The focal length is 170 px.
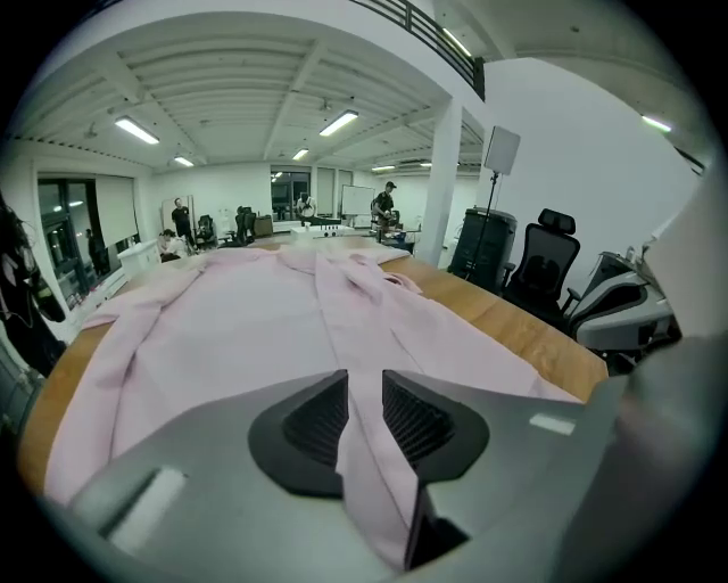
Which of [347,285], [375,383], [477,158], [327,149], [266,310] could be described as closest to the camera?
[375,383]

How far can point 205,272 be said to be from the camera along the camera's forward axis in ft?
1.20

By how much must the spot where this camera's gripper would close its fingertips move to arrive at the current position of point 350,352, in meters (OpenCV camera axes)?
(-0.020, 0.020, 0.080)

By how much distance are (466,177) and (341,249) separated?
572.7 centimetres

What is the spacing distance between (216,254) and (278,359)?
0.46 metres

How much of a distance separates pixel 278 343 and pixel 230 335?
0.241 ft

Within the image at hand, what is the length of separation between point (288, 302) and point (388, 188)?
13.508 ft

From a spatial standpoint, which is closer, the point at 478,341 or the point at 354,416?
the point at 354,416

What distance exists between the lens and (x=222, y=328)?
20.1cm

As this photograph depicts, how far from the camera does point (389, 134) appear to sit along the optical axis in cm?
313.1

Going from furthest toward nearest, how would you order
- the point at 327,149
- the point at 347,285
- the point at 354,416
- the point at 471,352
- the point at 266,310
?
1. the point at 327,149
2. the point at 347,285
3. the point at 266,310
4. the point at 471,352
5. the point at 354,416

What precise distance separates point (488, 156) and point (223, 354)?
6.478ft

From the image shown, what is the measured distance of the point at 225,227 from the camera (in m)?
4.54

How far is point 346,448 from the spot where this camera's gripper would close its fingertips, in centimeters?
7.1

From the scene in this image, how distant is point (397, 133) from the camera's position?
9.953 ft

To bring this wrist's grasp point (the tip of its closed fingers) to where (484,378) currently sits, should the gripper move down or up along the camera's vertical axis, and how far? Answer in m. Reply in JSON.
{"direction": "down", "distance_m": 0.050}

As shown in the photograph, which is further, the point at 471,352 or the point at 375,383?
the point at 471,352

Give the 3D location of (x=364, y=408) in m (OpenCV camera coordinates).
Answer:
(0.003, 0.105, 0.133)

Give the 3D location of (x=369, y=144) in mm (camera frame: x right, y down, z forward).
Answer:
(201, -3893, 3831)

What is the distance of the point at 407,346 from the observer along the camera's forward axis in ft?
0.67

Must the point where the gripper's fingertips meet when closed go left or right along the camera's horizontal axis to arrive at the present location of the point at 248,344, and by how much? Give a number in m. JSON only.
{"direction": "left", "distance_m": 0.147}

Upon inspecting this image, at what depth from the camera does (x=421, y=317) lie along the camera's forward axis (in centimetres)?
25.6

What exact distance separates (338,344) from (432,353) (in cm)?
11.6

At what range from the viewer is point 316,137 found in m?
3.37

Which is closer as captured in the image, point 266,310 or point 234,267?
point 266,310

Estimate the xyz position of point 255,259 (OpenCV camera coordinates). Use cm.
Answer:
(-32.2, -8.9, 46.9)

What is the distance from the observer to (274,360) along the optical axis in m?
0.17
